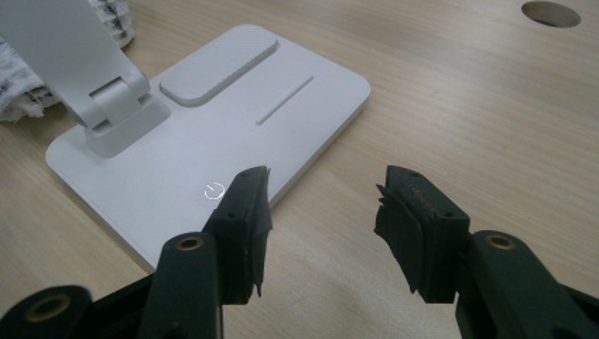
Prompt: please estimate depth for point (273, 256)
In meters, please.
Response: 0.150 m

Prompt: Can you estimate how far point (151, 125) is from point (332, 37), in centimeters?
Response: 16.7 cm

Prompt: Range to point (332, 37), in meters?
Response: 0.262 m

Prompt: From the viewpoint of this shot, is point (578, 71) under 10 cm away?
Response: no

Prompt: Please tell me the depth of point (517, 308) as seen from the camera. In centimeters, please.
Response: 4.9 cm

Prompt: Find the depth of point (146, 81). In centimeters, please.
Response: 16.5 cm

